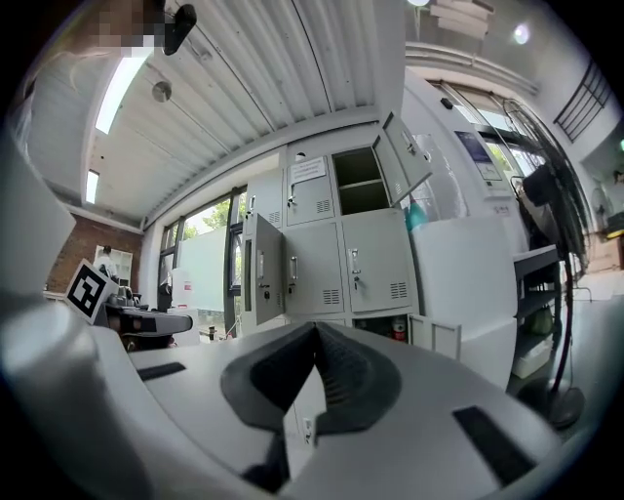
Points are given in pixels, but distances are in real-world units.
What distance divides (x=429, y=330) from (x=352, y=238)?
1.573ft

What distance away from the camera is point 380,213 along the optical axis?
645mm

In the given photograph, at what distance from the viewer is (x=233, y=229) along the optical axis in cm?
185.7

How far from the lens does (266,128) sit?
1453 mm

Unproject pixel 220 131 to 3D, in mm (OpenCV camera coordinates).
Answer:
(-1171, -1481, 1335)

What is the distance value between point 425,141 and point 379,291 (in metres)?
1.028

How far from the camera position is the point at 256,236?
0.530 metres

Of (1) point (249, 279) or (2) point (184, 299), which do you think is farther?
(2) point (184, 299)

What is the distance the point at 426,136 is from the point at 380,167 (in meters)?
0.546

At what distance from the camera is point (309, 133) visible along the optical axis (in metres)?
1.425

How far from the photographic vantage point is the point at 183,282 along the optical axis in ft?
4.493

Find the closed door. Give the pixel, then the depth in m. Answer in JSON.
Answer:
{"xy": [376, 264], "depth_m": 0.605}

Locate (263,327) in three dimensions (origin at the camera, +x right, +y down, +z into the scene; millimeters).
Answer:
(-272, 401, 700)

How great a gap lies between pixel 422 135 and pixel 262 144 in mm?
1681

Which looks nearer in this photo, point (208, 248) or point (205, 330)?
point (205, 330)

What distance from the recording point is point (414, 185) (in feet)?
1.545

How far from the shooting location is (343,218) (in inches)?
27.26

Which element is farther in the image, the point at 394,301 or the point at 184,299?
the point at 184,299
